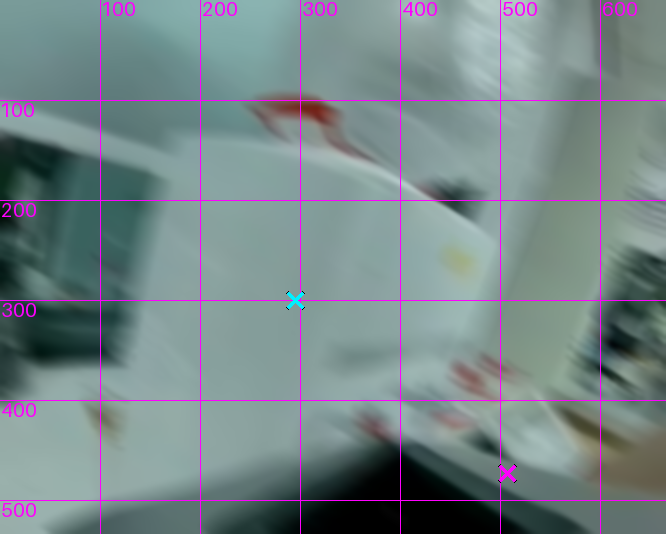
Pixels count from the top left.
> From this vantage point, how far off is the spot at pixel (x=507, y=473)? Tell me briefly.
In camera coordinates, the spot at pixel (x=507, y=473) has a depth of 0.074m.
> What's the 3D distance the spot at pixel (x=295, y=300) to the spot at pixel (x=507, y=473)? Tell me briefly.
As the crow flies, the spot at pixel (x=295, y=300) to the spot at pixel (x=507, y=473) is 0.140m.
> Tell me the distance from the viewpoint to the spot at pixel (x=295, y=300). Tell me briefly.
The spot at pixel (x=295, y=300) is at a depth of 0.192m.
